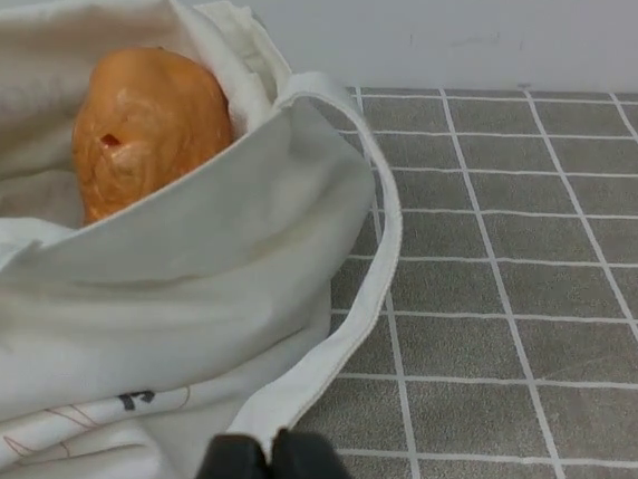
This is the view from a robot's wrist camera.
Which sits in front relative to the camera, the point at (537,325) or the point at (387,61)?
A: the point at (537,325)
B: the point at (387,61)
A
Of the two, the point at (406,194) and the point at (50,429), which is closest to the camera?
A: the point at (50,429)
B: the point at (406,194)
A
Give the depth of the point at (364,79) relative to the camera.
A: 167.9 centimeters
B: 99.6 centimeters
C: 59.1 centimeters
C
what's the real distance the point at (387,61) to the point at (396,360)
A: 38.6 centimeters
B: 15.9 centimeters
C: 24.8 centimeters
C
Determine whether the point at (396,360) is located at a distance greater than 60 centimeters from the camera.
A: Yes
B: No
B
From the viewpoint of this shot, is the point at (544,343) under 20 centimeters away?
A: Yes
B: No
B
